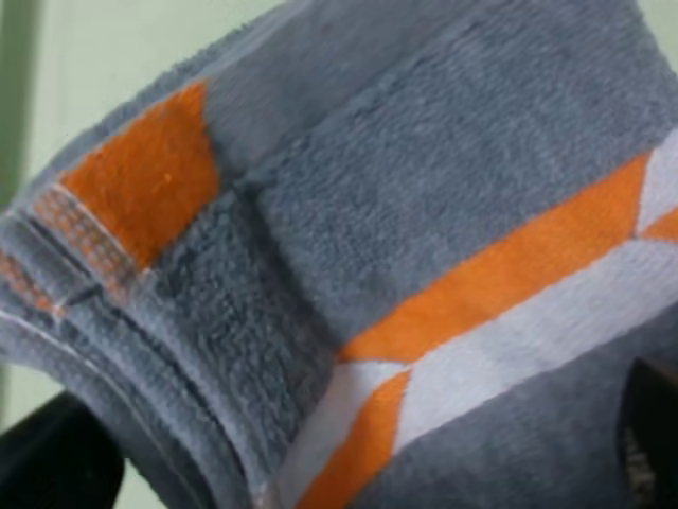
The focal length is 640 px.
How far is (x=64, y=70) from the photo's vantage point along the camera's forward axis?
0.20m

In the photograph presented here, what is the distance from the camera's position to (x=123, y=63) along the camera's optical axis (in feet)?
0.65

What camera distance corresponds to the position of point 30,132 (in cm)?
19.9

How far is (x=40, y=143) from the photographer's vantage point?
0.20 metres

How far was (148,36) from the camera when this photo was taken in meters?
0.20

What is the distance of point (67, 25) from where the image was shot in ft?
0.66

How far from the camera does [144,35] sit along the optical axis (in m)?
0.20

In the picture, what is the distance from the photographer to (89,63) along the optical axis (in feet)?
0.65

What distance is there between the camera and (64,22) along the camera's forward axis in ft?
0.66

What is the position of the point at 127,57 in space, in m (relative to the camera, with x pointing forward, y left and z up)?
(0.199, 0.064, 0.059)
